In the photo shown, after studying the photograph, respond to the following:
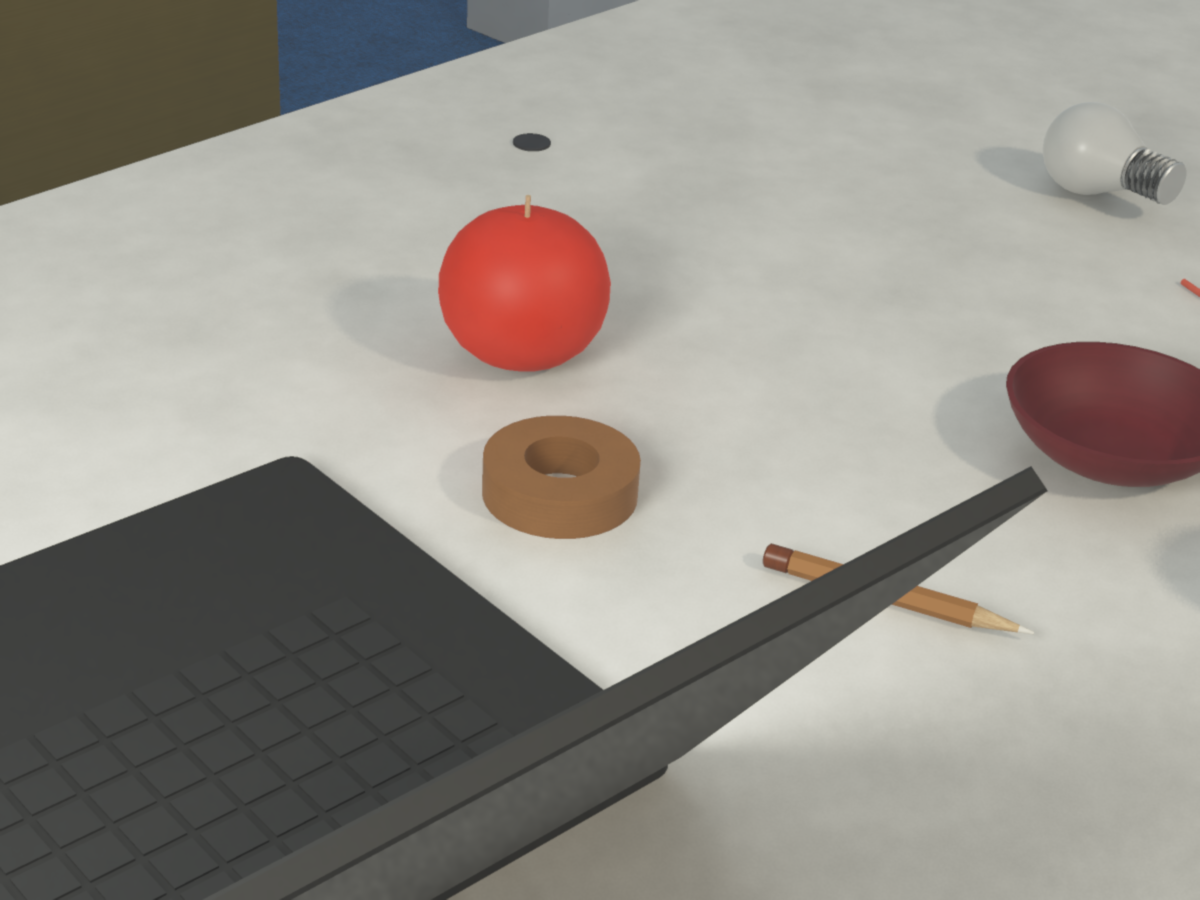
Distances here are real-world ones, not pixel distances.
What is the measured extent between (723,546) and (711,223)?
30.5 centimetres

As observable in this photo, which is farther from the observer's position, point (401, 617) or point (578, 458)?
point (578, 458)

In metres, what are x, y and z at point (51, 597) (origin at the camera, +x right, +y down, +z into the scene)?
(-0.207, 0.056, 0.734)

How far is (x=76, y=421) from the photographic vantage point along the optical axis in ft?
2.82

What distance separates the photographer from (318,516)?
2.588ft

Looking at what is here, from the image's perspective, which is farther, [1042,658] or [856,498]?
[856,498]

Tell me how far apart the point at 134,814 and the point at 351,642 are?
4.41 inches

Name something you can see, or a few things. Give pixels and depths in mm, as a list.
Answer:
- pencil [911,602]: 773 mm
- bulb [1107,156]: 1089 mm

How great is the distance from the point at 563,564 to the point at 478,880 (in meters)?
0.18

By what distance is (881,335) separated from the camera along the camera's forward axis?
0.97 metres

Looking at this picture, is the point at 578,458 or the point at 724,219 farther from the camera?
the point at 724,219

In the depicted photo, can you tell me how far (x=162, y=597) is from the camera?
738mm

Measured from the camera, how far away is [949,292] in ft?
3.32

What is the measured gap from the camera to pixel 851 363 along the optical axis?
3.097ft

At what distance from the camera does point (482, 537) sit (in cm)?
80.4

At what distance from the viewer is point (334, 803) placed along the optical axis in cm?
64.8

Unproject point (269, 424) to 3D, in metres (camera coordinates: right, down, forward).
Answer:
(-0.147, -0.011, 0.868)

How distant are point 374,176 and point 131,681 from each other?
463 millimetres
